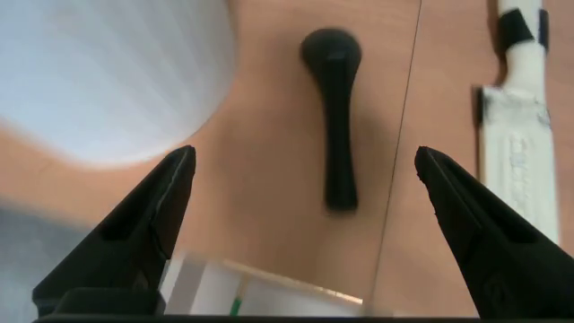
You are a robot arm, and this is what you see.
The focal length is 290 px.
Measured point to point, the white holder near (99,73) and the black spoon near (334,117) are 14.4 cm apart.
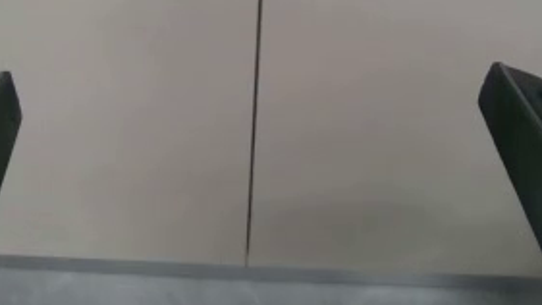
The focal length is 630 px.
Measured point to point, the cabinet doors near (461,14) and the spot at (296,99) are 15.1 cm apart.
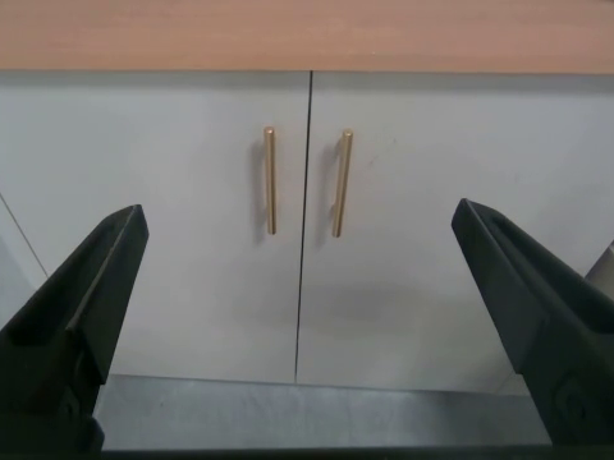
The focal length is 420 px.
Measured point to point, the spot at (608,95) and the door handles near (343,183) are 27.6 cm apart.
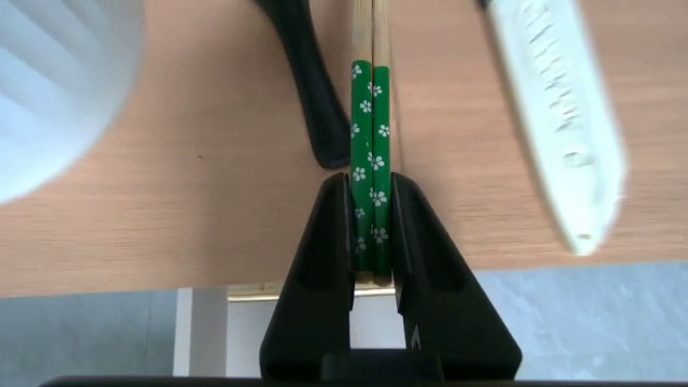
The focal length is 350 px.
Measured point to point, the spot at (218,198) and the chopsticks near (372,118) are 9.4 cm apart.
